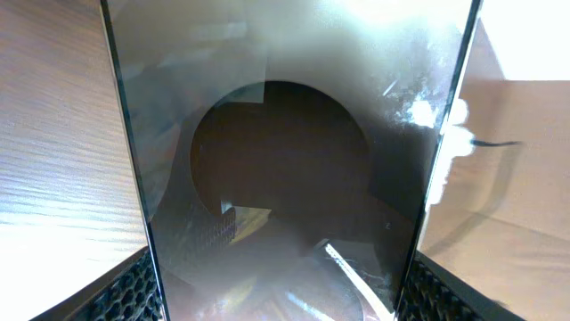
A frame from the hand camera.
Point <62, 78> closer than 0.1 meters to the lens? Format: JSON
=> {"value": false}
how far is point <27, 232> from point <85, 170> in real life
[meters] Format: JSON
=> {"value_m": 0.050}
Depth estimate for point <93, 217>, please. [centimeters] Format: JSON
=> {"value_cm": 21.1}
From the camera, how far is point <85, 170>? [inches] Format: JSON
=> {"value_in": 7.9}
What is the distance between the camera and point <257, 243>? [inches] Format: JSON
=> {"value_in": 3.4}
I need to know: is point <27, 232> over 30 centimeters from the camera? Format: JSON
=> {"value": false}
